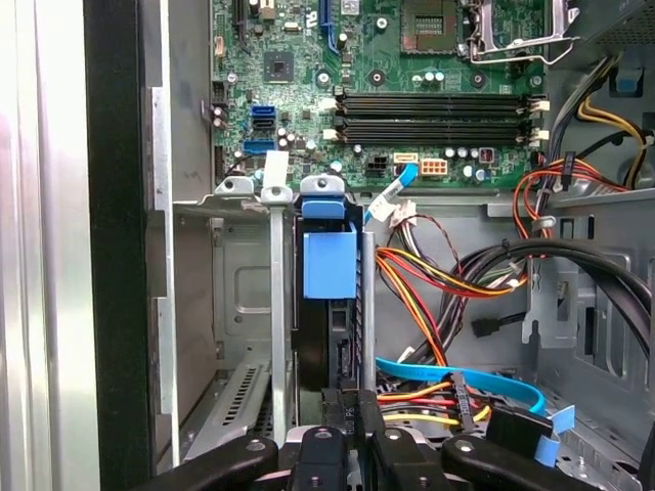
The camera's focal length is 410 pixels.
Operator: Let me know how far beyond point (139, 209) point (420, 67) sits along the viewing direction.
Robot: 15.3 centimetres, approximately.
Operator: Let me know how far beyond the disk near (330, 264) point (581, 90) sits along the viewing direction.
Robot: 12.7 centimetres, approximately.
Operator: Let me know how far beyond point (92, 137) point (33, 124) sits along the viewing direction.
Robot: 16.7 centimetres, approximately.
